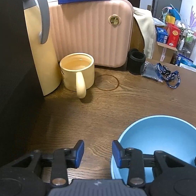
In three-dimensional space, how far apart are the light blue bowl seen at column 164, row 139 and the yellow kettle seen at column 42, row 45 (millimetres)? 317
How much is the width of the yellow mug seen at column 77, row 73 (millimetres)? 91
